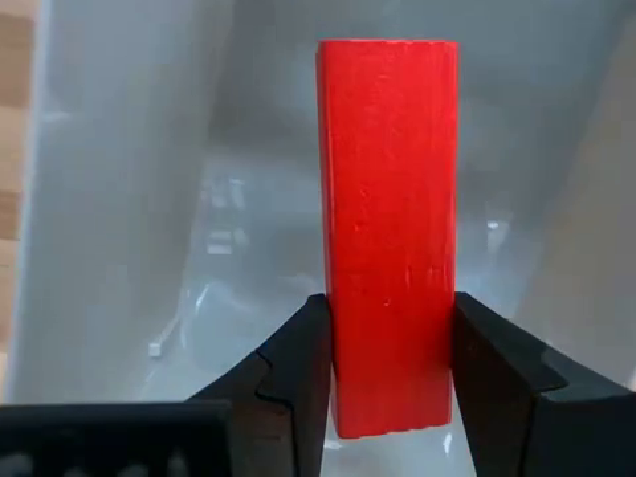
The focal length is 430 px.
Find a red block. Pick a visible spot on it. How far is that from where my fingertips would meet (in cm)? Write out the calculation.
Where the fingertips would meet: pixel (389, 313), depth ≈ 10.9 cm
Red block: pixel (387, 199), depth ≈ 9.3 cm
Ahead = object depth - fingertip depth = 9.3 - 10.9 = -1.6 cm
Right of the fingertips ≈ -0.2 cm
Down from the fingertips ≈ -2.7 cm
Straight-line distance = sqrt(ahead^2 + right^2 + down^2) = sqrt((-1.6)^2 + (-0.2)^2 + (-2.7)^2) = 3.1 cm
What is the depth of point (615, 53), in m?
0.143
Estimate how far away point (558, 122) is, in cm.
14.9
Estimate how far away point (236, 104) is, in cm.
13.9
